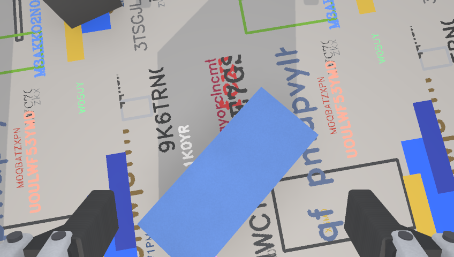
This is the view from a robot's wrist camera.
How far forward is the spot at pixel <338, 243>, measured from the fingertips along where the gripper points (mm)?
about 49 mm
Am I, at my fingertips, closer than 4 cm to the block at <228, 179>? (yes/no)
yes
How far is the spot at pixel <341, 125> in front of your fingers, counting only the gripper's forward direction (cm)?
about 8.6 cm
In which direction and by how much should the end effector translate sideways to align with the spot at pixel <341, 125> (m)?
right by 0.077 m
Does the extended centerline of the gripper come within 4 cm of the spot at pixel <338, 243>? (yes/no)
no
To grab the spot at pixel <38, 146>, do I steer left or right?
left
